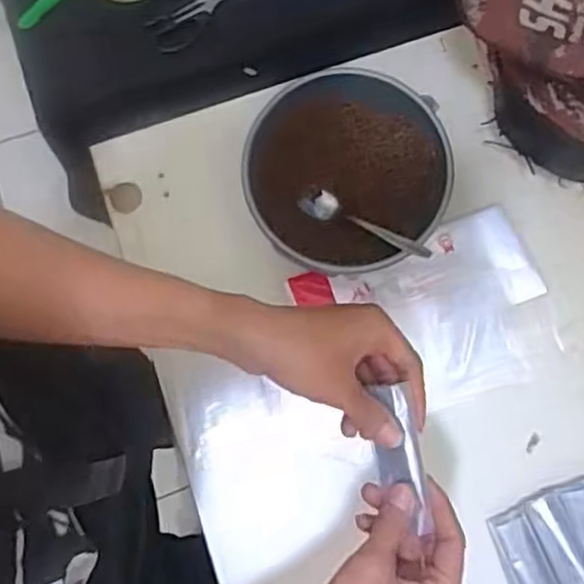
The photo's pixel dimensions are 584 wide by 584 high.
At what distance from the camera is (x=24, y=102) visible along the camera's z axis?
147.3cm

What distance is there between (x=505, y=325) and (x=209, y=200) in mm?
338

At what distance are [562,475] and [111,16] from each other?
26.83 inches

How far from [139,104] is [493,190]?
1.363 feet

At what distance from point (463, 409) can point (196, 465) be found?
0.269m

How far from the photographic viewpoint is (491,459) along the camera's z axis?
71.4cm

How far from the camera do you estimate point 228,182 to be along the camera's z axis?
75.1 cm

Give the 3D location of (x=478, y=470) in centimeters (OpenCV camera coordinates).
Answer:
(18.8, 17.4, 71.7)

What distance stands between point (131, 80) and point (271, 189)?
0.719ft

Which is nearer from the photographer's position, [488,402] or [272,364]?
[272,364]

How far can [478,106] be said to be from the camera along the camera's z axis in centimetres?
75.7

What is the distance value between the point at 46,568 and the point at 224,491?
1.084 feet

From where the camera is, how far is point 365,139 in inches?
27.57

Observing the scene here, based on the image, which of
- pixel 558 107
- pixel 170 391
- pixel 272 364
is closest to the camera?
pixel 272 364

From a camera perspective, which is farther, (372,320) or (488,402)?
(488,402)

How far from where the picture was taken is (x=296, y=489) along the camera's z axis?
709mm

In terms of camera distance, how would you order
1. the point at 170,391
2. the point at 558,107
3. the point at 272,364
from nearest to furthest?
the point at 272,364 < the point at 558,107 < the point at 170,391

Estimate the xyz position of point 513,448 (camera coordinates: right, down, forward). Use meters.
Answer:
(0.223, 0.152, 0.711)

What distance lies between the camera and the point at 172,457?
4.371 ft

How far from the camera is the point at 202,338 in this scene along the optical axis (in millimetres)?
454

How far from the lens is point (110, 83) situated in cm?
78.8

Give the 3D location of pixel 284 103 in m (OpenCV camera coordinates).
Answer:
(-0.007, -0.200, 0.713)

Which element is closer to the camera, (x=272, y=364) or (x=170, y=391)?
(x=272, y=364)
